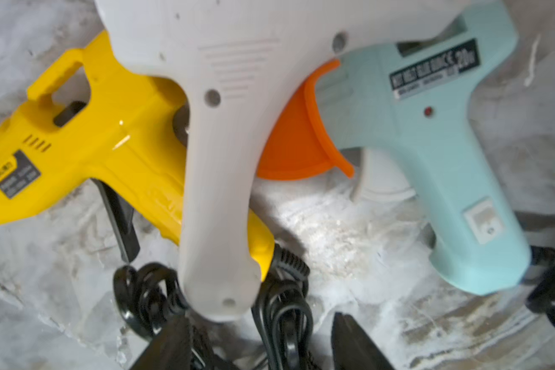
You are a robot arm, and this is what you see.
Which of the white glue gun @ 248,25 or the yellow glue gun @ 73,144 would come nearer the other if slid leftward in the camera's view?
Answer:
the white glue gun
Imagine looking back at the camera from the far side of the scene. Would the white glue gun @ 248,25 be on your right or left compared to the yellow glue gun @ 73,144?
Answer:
left
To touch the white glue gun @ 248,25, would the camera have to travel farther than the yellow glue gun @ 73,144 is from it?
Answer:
no
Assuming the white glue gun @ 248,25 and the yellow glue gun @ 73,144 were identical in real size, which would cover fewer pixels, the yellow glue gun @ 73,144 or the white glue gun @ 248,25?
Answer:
the yellow glue gun
